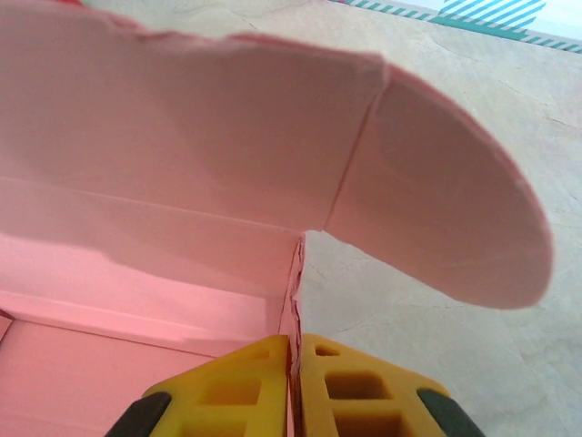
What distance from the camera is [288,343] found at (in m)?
0.08

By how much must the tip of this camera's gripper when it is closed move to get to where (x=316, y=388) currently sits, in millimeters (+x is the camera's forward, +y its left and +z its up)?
(-29, -4, 5)

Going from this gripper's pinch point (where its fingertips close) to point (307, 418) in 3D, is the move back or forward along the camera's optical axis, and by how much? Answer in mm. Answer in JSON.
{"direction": "back", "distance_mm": 37}

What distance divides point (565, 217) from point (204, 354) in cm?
26.0

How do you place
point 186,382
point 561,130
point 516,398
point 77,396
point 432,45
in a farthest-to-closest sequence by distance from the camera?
point 432,45, point 561,130, point 516,398, point 77,396, point 186,382

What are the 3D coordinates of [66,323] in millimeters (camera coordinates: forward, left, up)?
(181, 113, -53)

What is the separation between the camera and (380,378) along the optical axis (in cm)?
6.8

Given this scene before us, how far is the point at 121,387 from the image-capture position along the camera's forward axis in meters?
0.18

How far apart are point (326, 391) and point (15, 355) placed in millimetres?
189

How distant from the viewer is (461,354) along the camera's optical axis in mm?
204

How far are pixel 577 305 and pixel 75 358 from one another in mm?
295

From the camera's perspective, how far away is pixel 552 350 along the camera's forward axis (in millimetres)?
209

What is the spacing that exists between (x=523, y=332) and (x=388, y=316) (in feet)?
0.27

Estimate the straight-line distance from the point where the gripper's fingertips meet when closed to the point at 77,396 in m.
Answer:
0.14

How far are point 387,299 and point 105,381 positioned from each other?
0.16 m

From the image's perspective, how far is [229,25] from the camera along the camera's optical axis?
12.04 inches

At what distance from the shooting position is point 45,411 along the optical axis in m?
0.17

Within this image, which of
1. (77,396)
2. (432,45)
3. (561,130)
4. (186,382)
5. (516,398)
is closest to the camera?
(186,382)

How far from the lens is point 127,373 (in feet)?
0.59

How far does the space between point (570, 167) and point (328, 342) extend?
288 mm

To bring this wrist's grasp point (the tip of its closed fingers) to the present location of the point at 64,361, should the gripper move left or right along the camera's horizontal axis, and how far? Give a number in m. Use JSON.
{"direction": "left", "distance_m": 0.115}

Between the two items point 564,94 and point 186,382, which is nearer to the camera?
point 186,382

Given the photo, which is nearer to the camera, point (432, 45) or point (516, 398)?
point (516, 398)

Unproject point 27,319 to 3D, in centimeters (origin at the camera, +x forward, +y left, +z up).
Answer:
(18.3, 13.4, -5.1)

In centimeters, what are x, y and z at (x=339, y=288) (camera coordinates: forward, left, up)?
(21.4, -3.2, -4.1)

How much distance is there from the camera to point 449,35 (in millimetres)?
326

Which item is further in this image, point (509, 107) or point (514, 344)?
point (509, 107)
